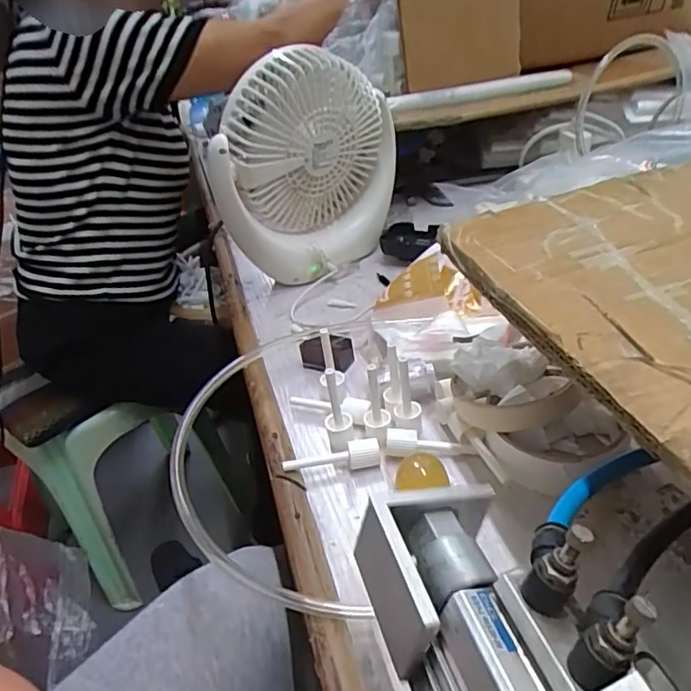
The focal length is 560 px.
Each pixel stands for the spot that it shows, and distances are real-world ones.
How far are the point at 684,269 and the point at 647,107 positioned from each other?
1.797ft

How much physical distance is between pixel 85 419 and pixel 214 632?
661 mm

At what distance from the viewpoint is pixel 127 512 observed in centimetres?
127.6

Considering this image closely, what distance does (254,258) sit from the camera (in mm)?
583

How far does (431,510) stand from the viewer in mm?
249

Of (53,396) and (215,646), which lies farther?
(53,396)

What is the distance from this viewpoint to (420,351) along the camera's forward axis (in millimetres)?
437

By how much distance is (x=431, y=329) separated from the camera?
1.416 feet

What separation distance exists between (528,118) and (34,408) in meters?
0.86

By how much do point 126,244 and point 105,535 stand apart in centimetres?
53.6

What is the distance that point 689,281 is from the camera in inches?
10.13

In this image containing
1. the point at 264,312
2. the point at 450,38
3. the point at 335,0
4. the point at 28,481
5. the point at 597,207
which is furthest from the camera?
the point at 28,481

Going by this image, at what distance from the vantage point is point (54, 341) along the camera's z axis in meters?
0.88

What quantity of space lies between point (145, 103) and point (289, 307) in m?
0.39

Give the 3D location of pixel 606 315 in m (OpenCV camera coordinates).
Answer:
(0.114, -0.013, 0.247)

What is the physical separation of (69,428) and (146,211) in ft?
1.21

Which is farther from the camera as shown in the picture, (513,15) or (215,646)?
(513,15)

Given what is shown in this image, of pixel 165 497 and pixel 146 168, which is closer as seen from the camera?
pixel 146 168

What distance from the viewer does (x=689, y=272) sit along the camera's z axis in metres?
0.26

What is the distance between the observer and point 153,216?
34.18 inches

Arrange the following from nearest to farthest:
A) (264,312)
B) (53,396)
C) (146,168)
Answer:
(264,312), (146,168), (53,396)

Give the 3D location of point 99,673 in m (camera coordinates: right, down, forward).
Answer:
(-0.149, 0.199, 0.343)

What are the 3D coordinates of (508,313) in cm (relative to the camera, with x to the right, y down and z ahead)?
(8.1, -1.6, 28.0)
